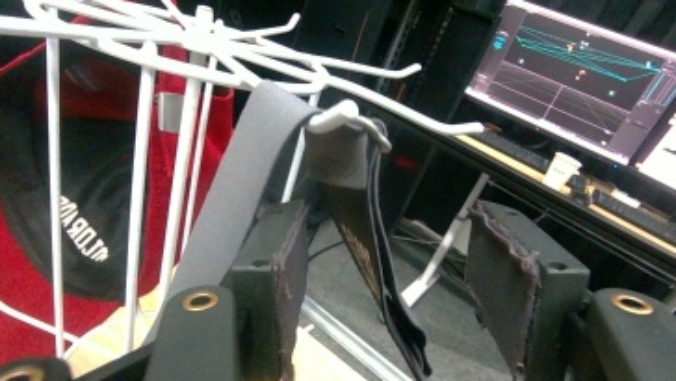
**Question:** How much distance separates the camera from the monitor at (576, 80) in feet?
**Answer:** 4

